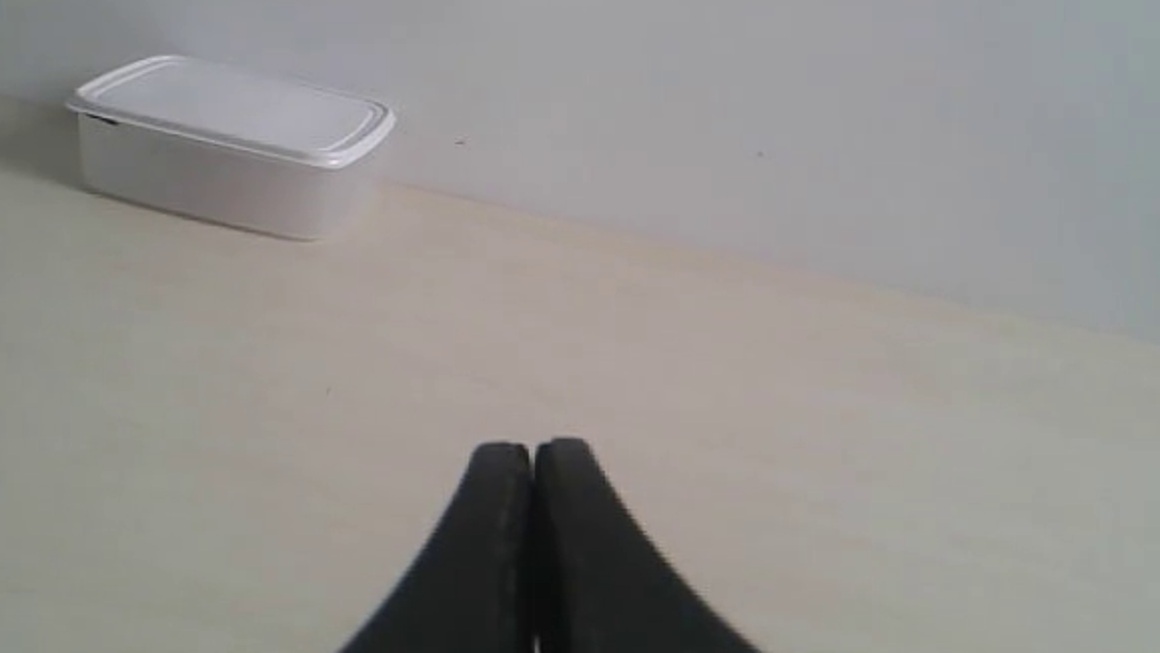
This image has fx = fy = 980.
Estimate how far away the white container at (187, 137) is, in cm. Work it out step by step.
Actual span ~ 19.0 cm
Edges: (75, 111), (376, 178)
Span in pixels = sqrt((376 - 75)**2 + (178 - 111)**2) = 308 px
Depth = focal length * actual span / span in pixels = 980 * 19.0 / 308 = 60.5 cm
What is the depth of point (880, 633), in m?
0.415
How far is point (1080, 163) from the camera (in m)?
0.682
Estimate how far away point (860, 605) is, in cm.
42.7
